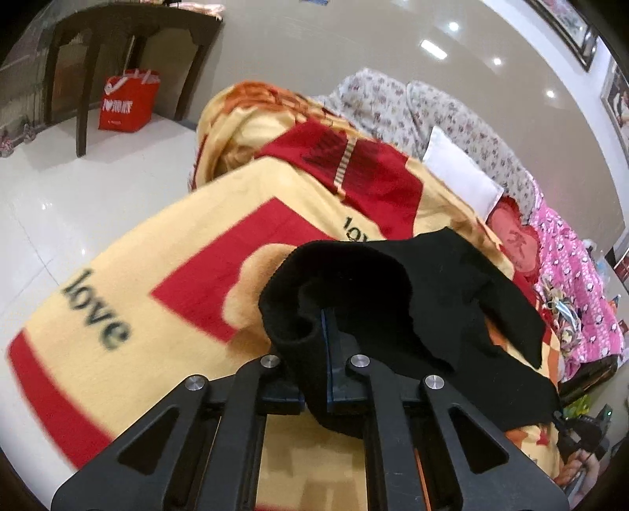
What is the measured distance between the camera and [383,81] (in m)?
0.77

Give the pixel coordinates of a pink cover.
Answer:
(574, 283)

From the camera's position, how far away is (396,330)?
15.9 cm

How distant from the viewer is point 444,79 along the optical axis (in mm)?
854

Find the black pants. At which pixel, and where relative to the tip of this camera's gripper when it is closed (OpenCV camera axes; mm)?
[396,298], offset (59, -6, 27)

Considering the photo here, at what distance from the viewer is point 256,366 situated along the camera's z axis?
0.246 ft

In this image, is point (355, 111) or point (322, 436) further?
point (355, 111)

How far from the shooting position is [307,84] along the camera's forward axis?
1069 mm

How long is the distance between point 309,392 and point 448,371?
156 millimetres

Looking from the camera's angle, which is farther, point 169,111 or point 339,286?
point 169,111

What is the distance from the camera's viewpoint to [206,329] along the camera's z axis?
0.12 m

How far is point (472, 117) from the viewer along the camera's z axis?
0.75 meters

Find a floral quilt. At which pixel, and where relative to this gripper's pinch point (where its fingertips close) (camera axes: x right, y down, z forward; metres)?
(444, 114), offset (0.548, -0.622, 0.634)

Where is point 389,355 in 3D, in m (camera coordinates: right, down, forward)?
(0.052, 0.065, 0.146)

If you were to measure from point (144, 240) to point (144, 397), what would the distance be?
10.2 centimetres

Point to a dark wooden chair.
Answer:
(89, 85)

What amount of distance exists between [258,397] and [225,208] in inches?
6.41

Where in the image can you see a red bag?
[127,100]

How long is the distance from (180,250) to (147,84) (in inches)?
55.91

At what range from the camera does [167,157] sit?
3.326 ft

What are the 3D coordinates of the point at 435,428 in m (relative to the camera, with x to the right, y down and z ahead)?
(0.034, 0.047, 0.047)

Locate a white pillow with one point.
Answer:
(460, 173)

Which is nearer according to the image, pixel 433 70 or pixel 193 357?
pixel 193 357
